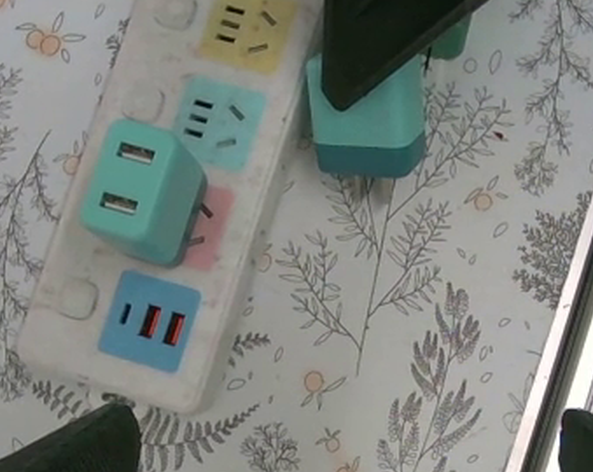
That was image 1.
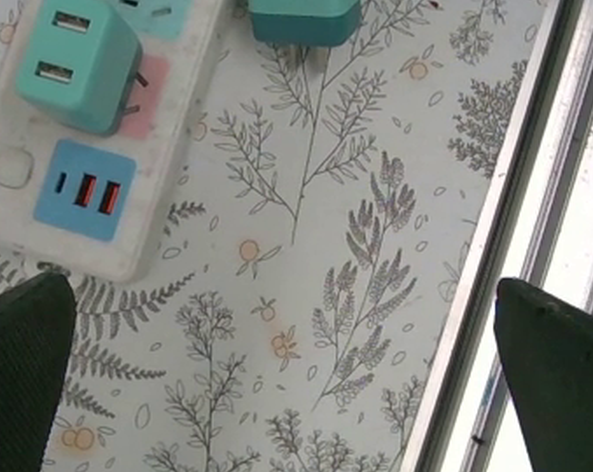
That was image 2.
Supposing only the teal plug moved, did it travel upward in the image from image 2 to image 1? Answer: No
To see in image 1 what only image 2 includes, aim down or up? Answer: Down
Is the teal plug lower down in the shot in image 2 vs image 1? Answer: No
